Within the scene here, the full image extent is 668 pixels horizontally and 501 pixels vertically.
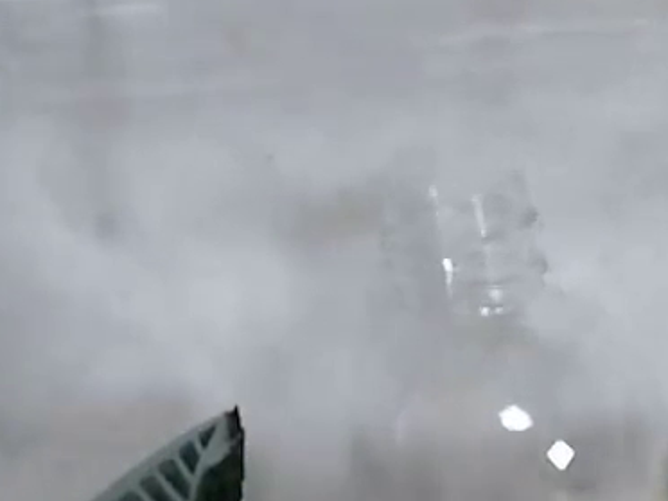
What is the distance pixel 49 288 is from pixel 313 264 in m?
0.047

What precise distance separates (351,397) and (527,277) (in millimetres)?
36

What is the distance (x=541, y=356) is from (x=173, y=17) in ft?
0.267

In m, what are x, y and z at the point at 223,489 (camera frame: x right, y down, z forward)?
(-0.015, 0.033, 0.110)

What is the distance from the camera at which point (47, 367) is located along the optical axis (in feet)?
0.472

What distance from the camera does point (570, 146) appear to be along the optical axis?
0.129 meters

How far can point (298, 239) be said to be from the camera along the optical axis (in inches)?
5.30

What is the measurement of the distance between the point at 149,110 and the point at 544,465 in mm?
89

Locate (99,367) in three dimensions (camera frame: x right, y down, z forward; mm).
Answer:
(-42, 21, 142)

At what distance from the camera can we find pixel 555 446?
0.448 ft

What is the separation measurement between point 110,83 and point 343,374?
6.2 cm

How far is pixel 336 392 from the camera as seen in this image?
0.138 meters

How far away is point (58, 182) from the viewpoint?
139 millimetres

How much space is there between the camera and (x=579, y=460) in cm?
13.7

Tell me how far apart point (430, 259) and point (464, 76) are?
1.14 inches

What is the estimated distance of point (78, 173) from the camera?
13.8 cm

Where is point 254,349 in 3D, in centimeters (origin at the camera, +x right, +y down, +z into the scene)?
(-1.4, 1.7, 13.8)

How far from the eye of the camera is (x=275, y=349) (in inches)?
5.42
